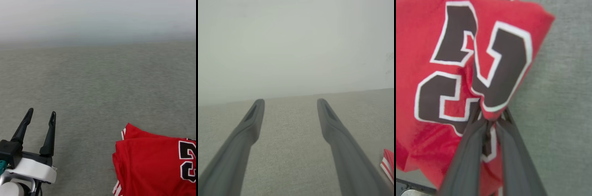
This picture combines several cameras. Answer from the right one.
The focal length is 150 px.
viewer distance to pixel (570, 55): 11.5 centimeters
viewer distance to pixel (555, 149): 12.1 centimeters
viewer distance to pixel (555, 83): 11.8 centimeters
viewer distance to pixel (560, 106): 11.8 centimeters
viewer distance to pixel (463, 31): 9.2 centimeters
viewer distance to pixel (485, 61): 7.1 centimeters
